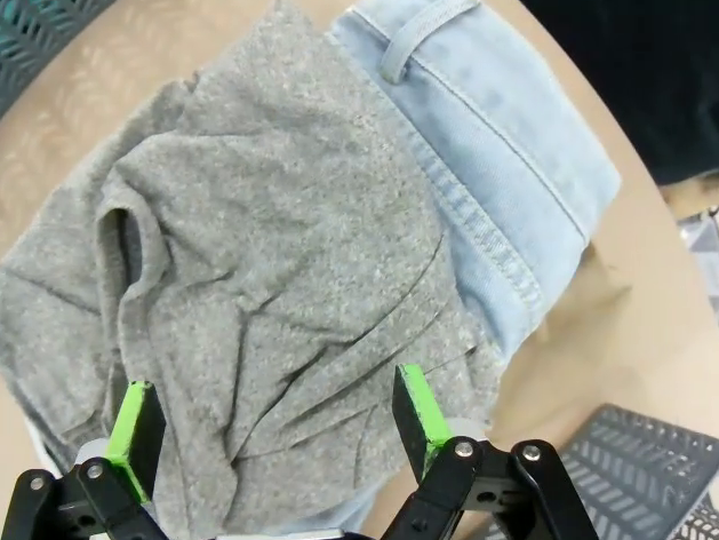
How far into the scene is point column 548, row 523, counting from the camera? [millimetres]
70
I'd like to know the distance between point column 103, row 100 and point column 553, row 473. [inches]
14.1
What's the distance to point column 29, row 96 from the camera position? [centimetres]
27.5
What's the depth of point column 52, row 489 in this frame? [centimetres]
6.9
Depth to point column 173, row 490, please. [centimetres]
15.5
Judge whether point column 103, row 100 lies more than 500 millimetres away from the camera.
no
